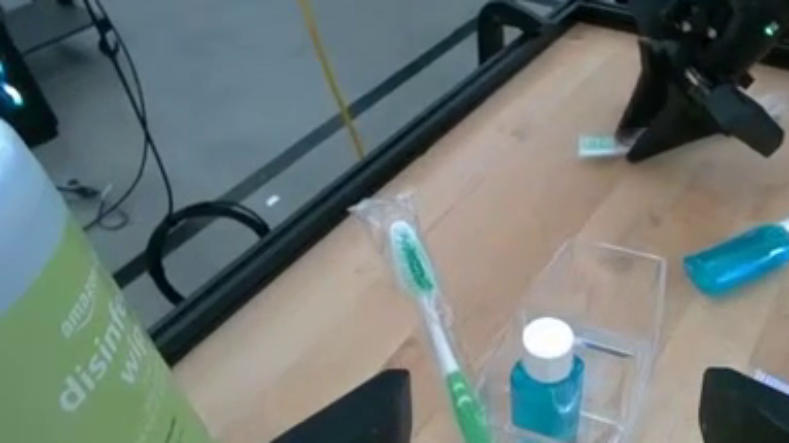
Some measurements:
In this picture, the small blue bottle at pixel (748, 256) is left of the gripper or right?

right

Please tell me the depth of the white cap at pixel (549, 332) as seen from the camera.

0.313 m

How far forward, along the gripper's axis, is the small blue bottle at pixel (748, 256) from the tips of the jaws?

0.313 m

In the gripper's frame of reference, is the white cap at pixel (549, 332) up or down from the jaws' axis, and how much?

down: 0.077 m

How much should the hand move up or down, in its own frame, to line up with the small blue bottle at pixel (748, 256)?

down: 0.080 m

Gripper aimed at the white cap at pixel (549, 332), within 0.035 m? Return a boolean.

false

